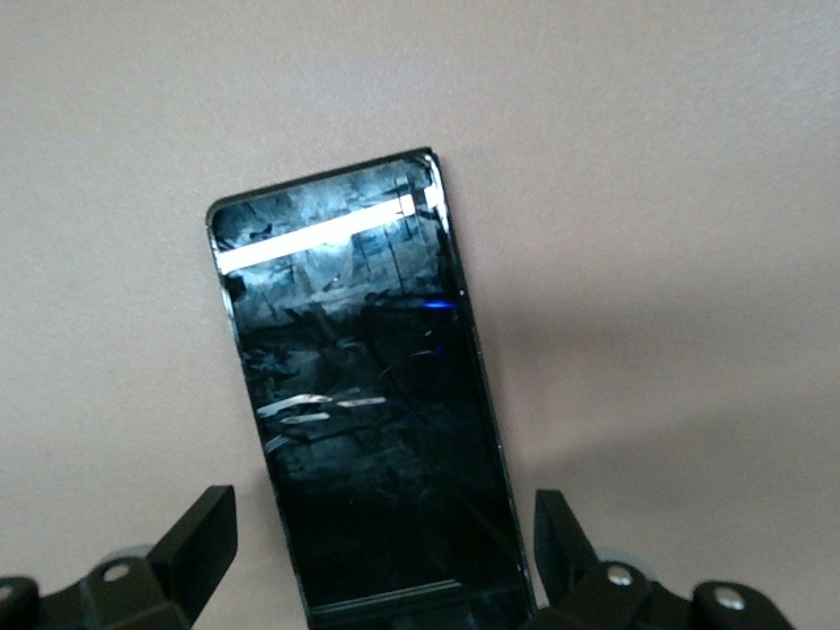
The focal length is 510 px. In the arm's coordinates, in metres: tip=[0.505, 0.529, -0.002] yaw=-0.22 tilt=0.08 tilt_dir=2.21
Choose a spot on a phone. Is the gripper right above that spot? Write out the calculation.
Phone: pixel (339, 263)
Going straight down, the gripper lands at: (390, 501)
Error right in the image ≈ -0.012 m
Error up in the image ≈ 0.076 m
Image right, in the arm's axes = (cos(yaw), sin(yaw)) = (cos(-0.22), sin(-0.22)) = (0.976, -0.218)
Image up, in the arm's axes = (-sin(yaw), cos(yaw)) = (0.218, 0.976)
Move = error right × image right + error up × image up = -0.012 × (0.976, -0.218) + 0.076 × (0.218, 0.976) = (0.005, 0.077) m
Goal = tip + move = (0.505, 0.529) + (0.005, 0.077) = (0.510, 0.606) m
Length of the move = √(0.005² + 0.077²) = 0.077 m
Lined up (within 0.02 m)? 0.077 ≥ 0.02, so no
